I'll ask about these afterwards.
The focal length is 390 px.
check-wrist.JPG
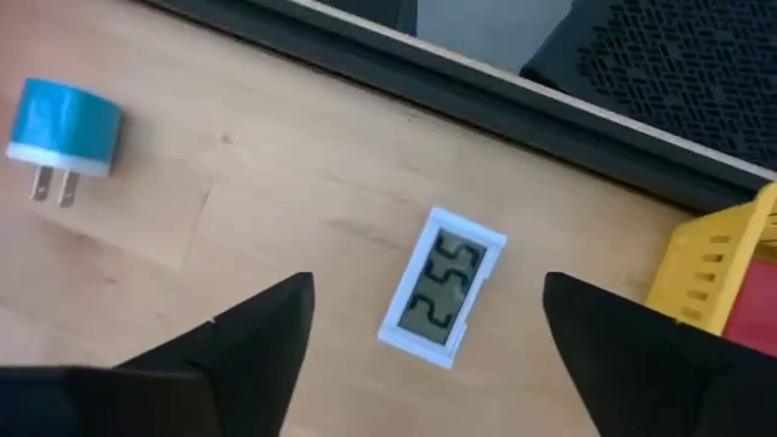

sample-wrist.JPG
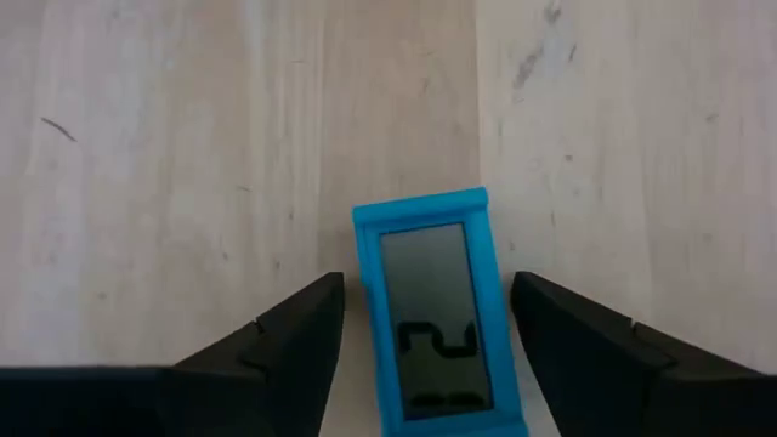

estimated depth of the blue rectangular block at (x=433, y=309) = 9.7 cm
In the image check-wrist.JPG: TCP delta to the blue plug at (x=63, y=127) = left 13.9 cm, up 3.6 cm, forward 5.9 cm
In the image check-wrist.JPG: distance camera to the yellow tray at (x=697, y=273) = 14.2 cm
